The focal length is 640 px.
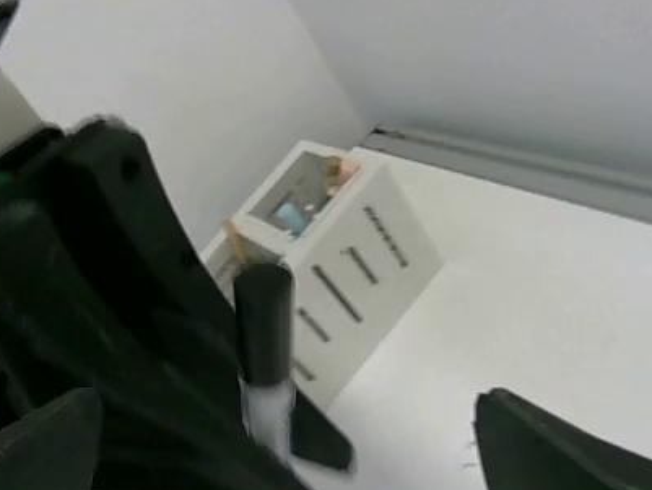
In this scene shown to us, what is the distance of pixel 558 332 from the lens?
0.473 metres

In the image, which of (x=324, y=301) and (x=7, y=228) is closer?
(x=7, y=228)

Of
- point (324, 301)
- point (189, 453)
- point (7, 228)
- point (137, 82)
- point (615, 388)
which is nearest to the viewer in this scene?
point (7, 228)

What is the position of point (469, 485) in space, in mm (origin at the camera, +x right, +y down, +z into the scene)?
(98, 165, 429)

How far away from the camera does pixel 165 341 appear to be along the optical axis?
178 millimetres

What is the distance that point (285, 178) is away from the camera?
55.5 cm

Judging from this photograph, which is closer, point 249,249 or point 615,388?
point 615,388

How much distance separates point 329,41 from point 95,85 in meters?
0.280

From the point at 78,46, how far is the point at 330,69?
12.28 inches

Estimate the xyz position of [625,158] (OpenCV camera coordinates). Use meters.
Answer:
(0.259, -0.073, 0.573)

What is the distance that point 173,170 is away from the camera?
748 millimetres

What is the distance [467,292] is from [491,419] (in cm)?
41.1

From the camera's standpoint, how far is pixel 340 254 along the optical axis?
497mm

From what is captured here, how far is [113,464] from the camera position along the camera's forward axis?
0.598 ft

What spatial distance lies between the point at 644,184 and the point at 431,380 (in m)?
0.239

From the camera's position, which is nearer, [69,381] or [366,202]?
[69,381]

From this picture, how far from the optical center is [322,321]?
0.504 m

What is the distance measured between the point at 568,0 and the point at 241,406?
44.2 centimetres

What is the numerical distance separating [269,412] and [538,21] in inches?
18.57

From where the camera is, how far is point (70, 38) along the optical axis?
64.8 centimetres

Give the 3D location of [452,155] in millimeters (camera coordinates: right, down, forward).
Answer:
(132, -92, 688)

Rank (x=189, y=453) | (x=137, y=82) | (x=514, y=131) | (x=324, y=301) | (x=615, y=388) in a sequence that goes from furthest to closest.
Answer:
(x=137, y=82) > (x=514, y=131) > (x=324, y=301) > (x=615, y=388) > (x=189, y=453)

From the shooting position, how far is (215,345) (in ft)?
0.580
